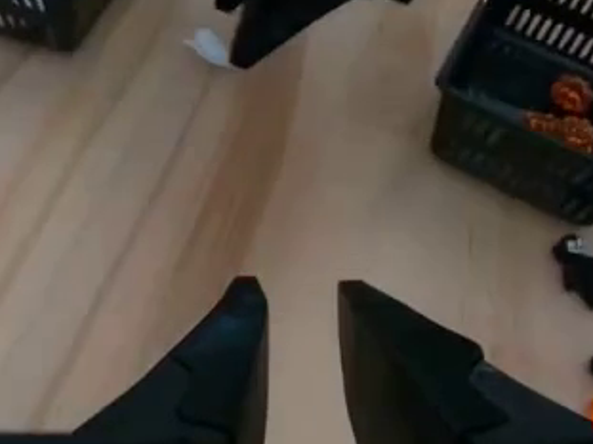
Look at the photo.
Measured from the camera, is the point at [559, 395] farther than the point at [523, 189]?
no

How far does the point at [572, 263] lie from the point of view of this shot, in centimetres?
29

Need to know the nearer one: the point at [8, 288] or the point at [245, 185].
point at [8, 288]

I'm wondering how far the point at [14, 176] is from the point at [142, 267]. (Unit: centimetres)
8

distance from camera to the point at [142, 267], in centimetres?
26

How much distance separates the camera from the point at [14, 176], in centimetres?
27

